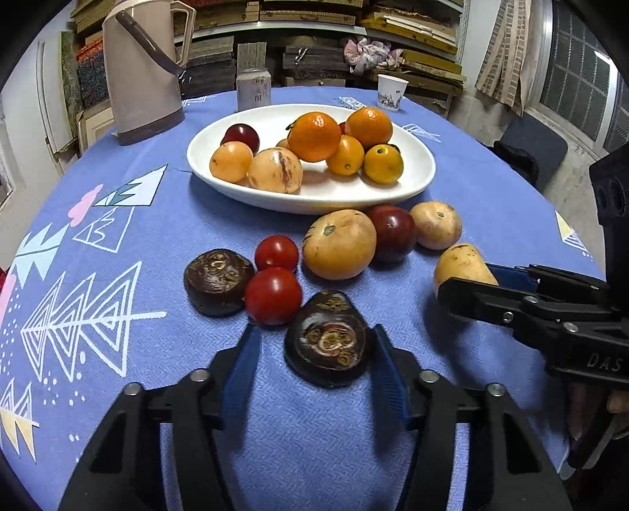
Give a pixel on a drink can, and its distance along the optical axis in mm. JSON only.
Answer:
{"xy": [254, 89], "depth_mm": 333}

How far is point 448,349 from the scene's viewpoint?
12.5cm

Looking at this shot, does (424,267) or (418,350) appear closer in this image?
(418,350)

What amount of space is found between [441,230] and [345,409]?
134 millimetres

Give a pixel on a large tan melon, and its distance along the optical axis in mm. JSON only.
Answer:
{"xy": [340, 244], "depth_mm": 129}

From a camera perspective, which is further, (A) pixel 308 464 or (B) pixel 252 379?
(B) pixel 252 379

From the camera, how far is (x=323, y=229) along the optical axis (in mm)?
139

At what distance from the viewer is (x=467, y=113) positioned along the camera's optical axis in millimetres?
1212

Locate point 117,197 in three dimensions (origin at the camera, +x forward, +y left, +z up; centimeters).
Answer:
(20.5, 23.5, 8.3)

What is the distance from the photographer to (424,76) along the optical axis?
1051 millimetres

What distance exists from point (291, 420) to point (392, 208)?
138mm

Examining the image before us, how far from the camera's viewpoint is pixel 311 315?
0.363ft

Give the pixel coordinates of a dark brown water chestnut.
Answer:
[326, 338]

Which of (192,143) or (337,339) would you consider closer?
(337,339)

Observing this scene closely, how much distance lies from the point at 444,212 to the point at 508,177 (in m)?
0.304

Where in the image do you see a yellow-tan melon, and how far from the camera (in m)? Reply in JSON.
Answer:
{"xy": [462, 267], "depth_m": 0.110}

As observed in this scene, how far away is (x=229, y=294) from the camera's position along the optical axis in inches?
4.75

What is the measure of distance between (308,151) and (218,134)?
145 mm

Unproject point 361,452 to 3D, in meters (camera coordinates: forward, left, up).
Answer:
(0.089, -0.022, -0.088)

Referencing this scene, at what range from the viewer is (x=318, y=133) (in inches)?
6.60

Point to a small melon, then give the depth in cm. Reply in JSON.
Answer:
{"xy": [436, 224], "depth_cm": 15.8}

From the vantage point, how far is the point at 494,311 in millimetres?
85

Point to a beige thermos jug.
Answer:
[146, 67]
